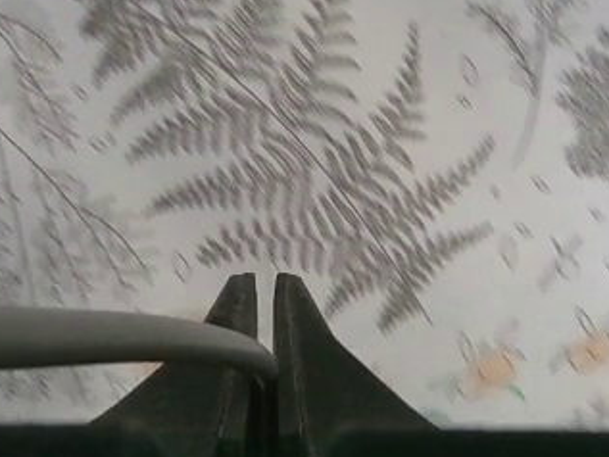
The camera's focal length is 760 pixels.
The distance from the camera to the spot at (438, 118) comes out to 23.5 cm.
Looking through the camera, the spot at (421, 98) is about 23.4 cm away.
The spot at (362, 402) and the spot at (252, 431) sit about 1.3 cm from each other.
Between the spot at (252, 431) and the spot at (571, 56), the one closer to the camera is the spot at (252, 431).
